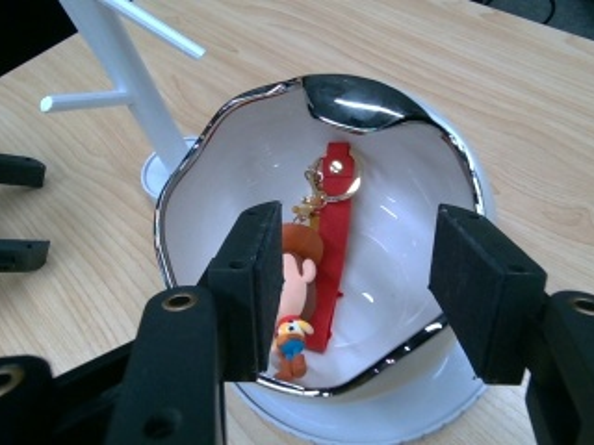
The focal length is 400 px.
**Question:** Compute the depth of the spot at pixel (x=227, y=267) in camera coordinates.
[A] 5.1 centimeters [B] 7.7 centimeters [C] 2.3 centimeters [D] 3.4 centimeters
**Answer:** B

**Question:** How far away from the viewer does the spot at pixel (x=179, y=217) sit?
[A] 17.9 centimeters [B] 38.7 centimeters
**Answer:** A

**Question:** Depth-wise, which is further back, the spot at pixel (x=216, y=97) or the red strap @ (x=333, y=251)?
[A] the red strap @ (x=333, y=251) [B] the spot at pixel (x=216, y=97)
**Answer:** B

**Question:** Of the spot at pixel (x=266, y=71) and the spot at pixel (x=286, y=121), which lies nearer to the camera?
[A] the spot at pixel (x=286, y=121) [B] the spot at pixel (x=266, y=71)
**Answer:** A

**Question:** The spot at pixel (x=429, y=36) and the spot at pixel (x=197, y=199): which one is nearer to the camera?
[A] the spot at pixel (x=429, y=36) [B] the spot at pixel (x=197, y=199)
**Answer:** B

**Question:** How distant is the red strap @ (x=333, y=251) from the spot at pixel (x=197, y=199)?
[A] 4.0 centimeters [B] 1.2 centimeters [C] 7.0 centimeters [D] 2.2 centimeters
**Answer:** C

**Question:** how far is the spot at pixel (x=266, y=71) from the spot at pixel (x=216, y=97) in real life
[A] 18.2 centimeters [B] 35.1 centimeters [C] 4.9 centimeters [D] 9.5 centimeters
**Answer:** C

